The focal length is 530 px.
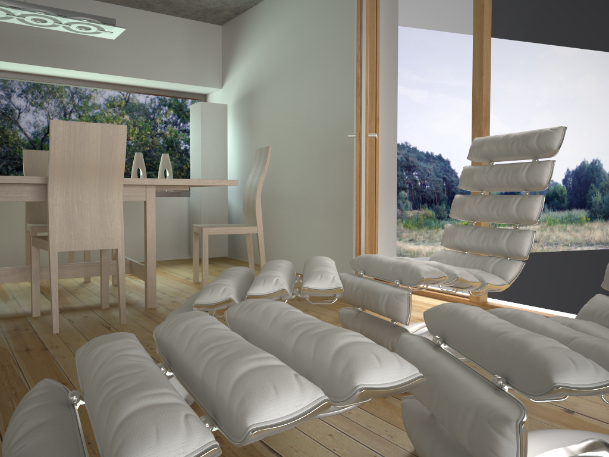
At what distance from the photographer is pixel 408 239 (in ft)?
60.6

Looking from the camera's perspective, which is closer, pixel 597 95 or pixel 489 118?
pixel 597 95

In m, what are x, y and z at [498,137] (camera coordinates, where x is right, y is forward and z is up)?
(0.95, 2.58, 0.37)

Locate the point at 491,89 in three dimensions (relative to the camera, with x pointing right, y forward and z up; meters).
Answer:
(1.08, 3.04, 0.71)

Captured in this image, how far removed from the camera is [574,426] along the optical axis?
1526 mm

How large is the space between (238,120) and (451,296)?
2.94m

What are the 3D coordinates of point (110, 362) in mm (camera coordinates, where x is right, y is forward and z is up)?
(-326, 888, -253)

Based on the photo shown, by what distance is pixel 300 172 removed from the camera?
174 inches

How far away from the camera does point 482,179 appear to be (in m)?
2.57

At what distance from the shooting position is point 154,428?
0.65 m

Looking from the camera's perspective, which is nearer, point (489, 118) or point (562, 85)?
point (562, 85)

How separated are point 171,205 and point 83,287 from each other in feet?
5.52

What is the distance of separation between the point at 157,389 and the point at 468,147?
19.6 m

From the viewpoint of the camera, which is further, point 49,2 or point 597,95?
point 49,2

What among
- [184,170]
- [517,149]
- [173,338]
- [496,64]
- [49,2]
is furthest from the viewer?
[184,170]

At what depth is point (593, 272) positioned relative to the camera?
258cm

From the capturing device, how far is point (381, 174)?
13.1ft

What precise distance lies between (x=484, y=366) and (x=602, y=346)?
0.74 feet

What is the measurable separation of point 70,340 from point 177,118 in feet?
12.3

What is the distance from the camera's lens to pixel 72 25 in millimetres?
3341

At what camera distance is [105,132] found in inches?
103

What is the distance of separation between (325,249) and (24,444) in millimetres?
3398

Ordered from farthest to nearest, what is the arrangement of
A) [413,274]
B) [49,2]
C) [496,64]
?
[49,2] → [496,64] → [413,274]
